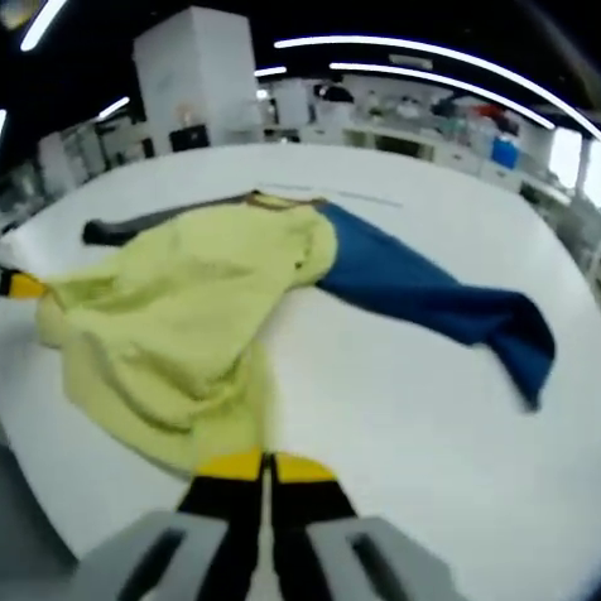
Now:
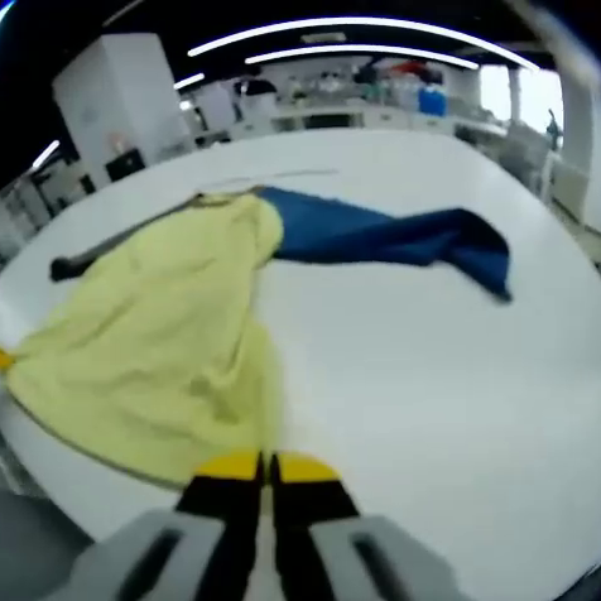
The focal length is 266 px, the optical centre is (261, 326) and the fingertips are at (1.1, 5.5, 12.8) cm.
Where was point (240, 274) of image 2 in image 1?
[273, 290]
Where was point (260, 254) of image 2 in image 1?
[302, 276]
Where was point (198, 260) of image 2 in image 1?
[237, 262]
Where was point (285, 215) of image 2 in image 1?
[342, 242]
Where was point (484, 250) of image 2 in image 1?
[530, 347]
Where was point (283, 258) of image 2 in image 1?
[324, 288]
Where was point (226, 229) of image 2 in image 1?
[276, 237]
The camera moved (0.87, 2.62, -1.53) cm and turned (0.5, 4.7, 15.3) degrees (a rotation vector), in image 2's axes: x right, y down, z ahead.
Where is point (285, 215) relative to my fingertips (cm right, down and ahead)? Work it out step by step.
Match in image 1: (342, 242)
Lens distortion: too large to triangulate
Estimated depth ~ 29.0 cm
Right of the camera ~ 2.8 cm
Down from the camera ~ -13.0 cm
Offset = (right, down, depth) - fingertips = (2.8, -13.0, 29.0) - (1.1, 5.5, 12.8) = (1.7, -18.5, 16.2) cm
Between the fingers? no
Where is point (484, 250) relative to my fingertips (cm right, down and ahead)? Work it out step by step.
Match in image 1: (530, 347)
Lens distortion: too large to triangulate
Estimated depth ~ 17.9 cm
Right of the camera ~ 21.2 cm
Down from the camera ~ -7.2 cm
Offset = (right, down, depth) - fingertips = (21.2, -7.2, 17.9) - (1.1, 5.5, 12.8) = (20.1, -12.7, 5.1) cm
Between the fingers? no
